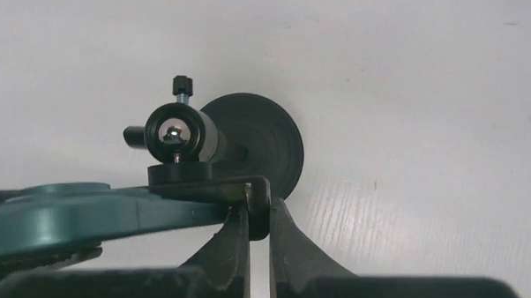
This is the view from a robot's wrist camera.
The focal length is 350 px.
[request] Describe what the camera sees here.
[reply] A plain, pale surface fills most of the view. Left of centre is a dark fixture with a round base, a cylindrical part with a shiny metal centre, and small knob-like pieces sticking out. A dark green and black arm-like part reaches in from the left, and dark gripper parts show along the bottom edge.
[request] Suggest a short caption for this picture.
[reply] Dark knobbed fixture on a pale surface
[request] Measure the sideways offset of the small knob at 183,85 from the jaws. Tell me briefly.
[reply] Something like 3.8cm left.
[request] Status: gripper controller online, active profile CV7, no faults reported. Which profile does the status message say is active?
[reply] CV7
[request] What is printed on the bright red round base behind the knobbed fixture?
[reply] The round base is black, not red, and no print is visible on it.
